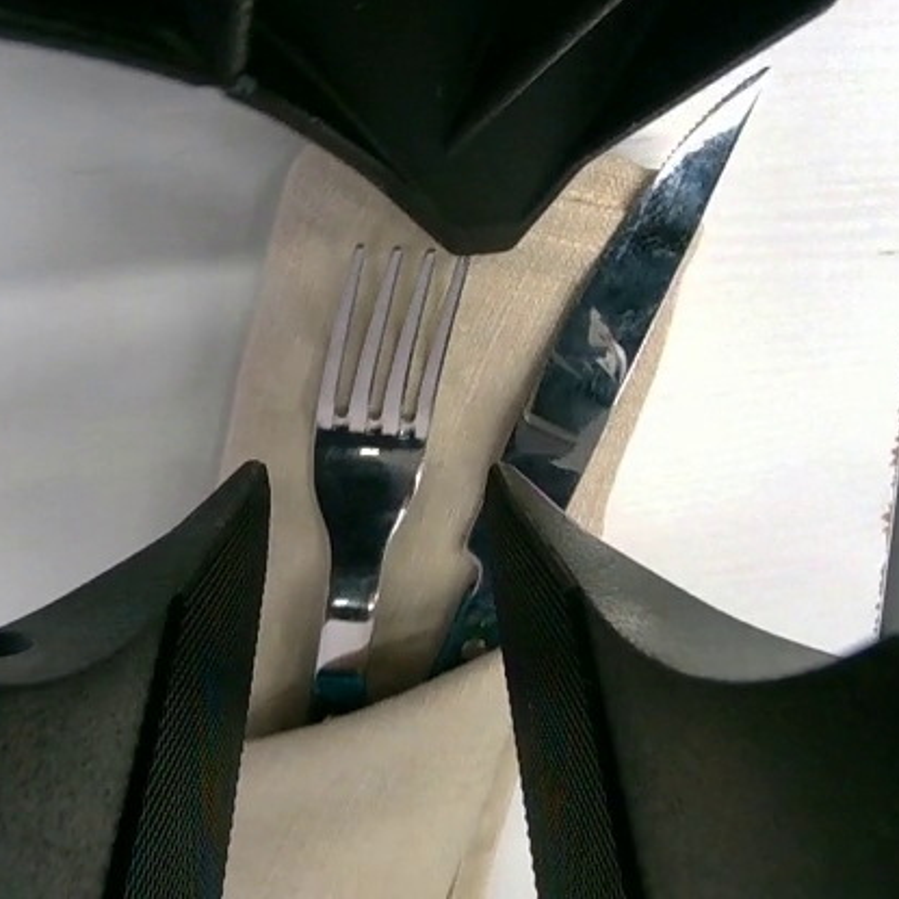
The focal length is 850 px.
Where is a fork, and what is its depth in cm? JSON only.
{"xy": [371, 453], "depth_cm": 17.3}
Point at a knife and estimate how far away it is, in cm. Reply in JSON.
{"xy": [557, 432], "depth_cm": 17.4}
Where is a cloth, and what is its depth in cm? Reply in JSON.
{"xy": [375, 802], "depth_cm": 19.9}
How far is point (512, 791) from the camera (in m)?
0.226
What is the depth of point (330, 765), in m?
0.188
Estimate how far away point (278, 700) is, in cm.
18.6
